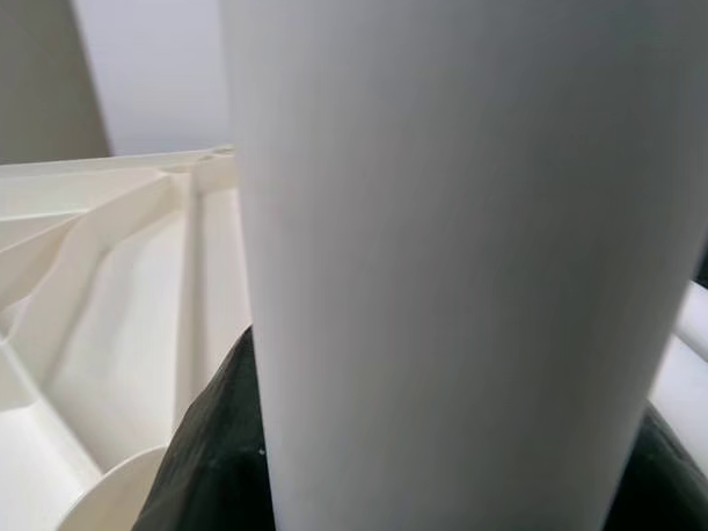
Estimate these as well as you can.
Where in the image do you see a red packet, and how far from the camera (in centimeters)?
can't see any red packet

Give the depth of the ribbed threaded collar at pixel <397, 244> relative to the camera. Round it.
not in this picture

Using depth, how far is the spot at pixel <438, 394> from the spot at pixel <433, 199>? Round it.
2 centimeters

